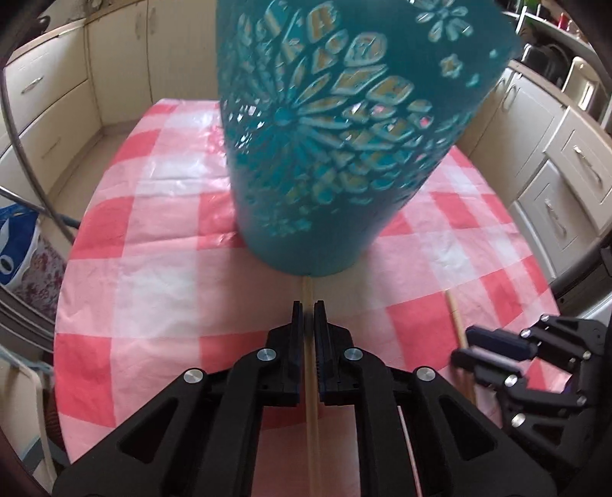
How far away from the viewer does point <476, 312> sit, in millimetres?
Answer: approximately 162 millimetres
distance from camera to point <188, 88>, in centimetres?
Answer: approximately 80.1 centimetres
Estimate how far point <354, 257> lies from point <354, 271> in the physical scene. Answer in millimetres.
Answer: approximately 20 millimetres
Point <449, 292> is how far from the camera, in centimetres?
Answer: approximately 16.7 centimetres
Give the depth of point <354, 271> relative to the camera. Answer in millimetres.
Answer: approximately 163 millimetres
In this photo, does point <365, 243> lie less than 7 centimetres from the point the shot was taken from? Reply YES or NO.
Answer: NO
